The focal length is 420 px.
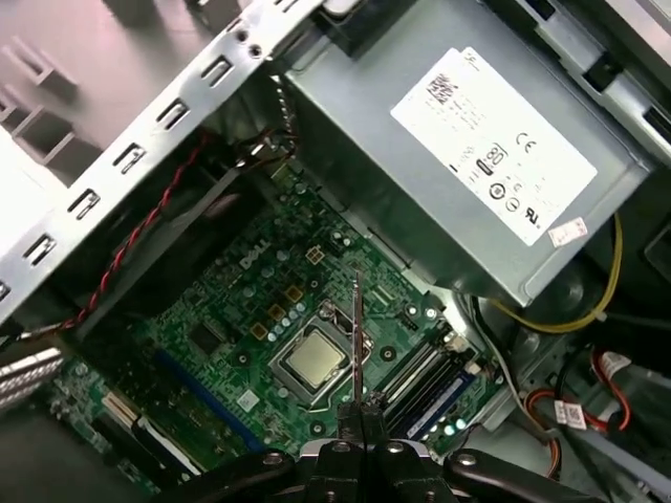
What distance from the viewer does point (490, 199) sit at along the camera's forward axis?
16.6 centimetres

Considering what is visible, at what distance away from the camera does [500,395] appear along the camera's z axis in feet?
1.041

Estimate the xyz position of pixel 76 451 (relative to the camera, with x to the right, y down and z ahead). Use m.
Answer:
(-0.178, 0.134, 0.284)

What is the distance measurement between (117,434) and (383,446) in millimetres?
252

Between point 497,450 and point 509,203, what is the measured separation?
9.64 inches

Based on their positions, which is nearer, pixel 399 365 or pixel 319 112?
pixel 319 112

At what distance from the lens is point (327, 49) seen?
0.162 metres

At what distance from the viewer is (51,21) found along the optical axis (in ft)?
0.998

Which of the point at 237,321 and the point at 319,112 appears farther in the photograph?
the point at 237,321

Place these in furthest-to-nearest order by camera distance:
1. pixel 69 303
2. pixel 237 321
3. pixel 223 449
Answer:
pixel 237 321
pixel 223 449
pixel 69 303

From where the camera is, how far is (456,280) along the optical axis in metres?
0.226

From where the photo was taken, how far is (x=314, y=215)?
1.003 feet

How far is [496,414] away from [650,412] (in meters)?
0.100

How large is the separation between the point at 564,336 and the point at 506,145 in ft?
0.704

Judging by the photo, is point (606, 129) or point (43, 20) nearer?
point (606, 129)

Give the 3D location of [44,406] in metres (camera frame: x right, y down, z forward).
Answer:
(-0.208, 0.107, 0.295)

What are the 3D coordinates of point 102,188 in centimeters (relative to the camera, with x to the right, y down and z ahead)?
(-8.1, -2.4, 14.4)

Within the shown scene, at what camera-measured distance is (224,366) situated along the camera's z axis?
0.301m

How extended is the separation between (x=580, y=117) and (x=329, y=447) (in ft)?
0.518

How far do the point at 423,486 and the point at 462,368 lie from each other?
0.691 feet

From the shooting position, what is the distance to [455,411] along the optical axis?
0.303 metres

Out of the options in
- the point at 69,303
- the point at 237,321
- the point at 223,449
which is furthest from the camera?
the point at 237,321

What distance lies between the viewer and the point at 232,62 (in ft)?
0.485
